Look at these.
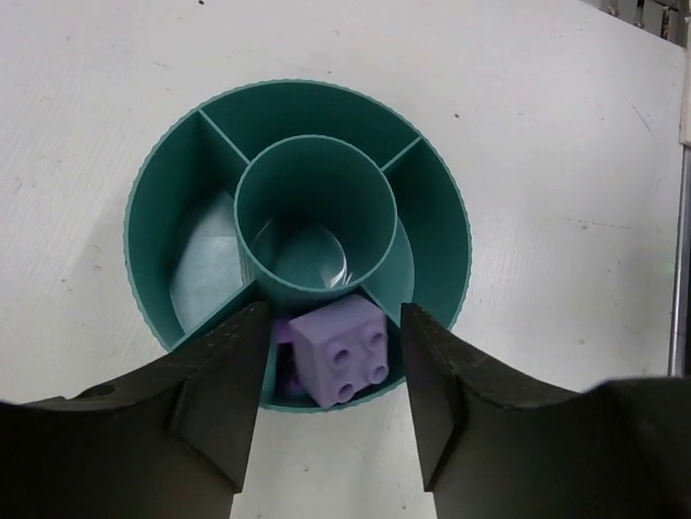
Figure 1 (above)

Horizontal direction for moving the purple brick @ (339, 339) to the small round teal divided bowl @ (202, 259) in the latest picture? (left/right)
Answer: Left.
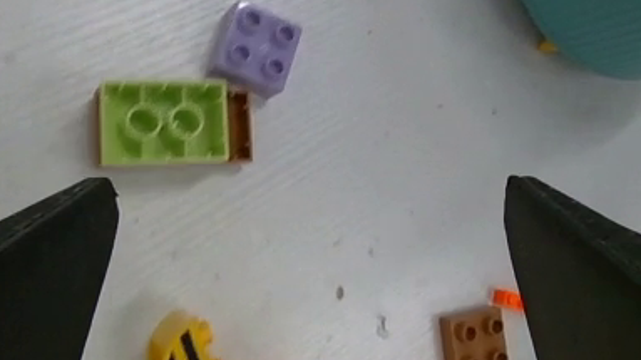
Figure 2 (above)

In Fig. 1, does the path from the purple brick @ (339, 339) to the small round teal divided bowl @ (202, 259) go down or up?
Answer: Up.
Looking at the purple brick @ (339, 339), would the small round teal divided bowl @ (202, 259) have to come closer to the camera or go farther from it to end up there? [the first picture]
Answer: Closer.
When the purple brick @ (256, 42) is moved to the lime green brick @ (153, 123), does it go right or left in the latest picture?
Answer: Left.
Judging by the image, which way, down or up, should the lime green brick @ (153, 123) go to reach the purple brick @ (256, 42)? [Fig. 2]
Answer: Up.
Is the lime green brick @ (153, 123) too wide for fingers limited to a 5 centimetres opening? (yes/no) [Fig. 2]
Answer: No.
